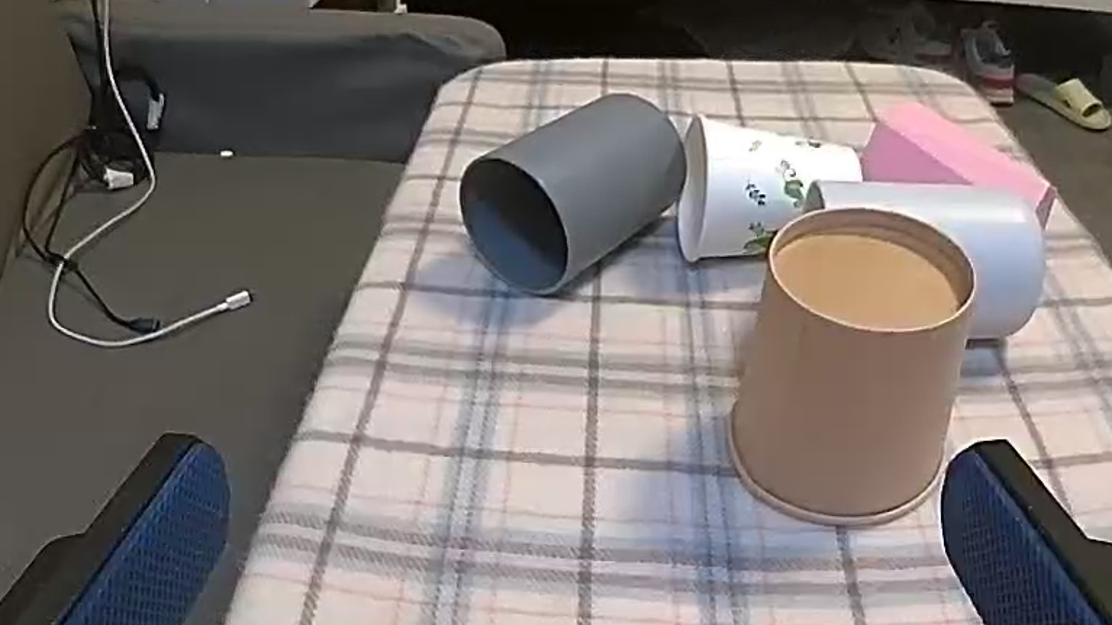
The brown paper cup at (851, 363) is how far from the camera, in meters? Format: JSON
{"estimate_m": 0.27}
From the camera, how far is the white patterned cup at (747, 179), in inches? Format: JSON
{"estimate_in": 16}
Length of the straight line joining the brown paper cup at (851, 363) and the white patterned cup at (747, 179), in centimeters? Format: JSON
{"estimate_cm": 15}
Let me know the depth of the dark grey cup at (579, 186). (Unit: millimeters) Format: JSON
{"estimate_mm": 403}
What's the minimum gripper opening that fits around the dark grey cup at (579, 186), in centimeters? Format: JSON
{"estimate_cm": 7}
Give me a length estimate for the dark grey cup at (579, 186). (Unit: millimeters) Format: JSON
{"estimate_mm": 116}
